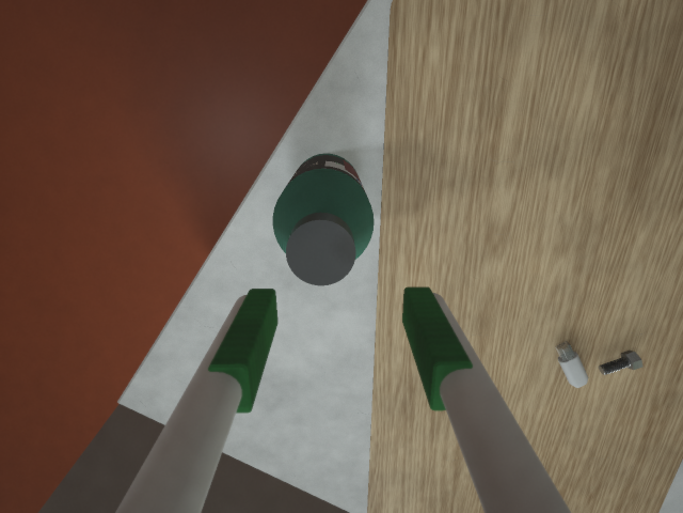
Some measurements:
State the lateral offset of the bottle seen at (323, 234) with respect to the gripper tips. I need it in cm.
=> left by 0.7
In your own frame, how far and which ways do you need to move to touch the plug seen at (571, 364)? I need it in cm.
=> right by 22.4 / down by 16.6 / forward by 19.5
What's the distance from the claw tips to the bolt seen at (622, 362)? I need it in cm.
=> 37.5
